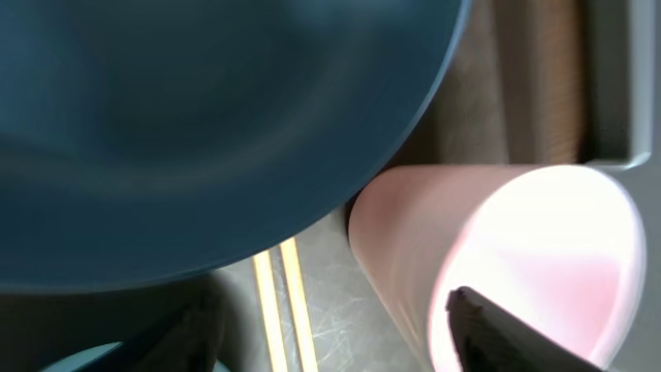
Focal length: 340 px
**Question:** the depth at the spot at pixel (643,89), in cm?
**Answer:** 16.3

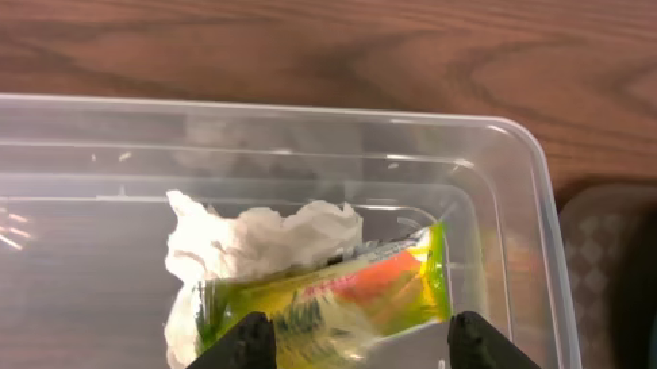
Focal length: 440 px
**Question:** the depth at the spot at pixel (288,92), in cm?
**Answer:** 29.3

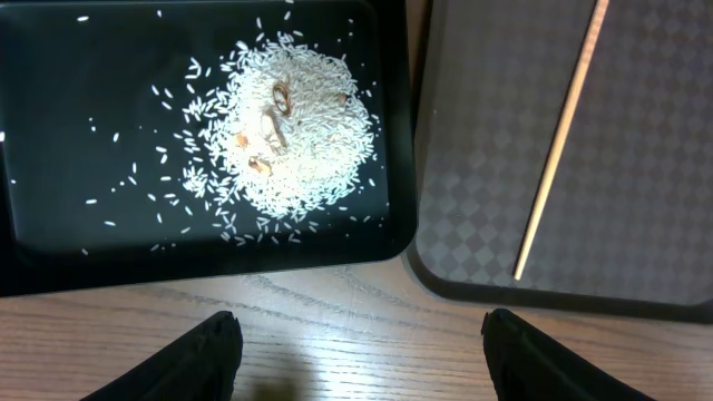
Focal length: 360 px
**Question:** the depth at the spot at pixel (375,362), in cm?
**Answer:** 27.5

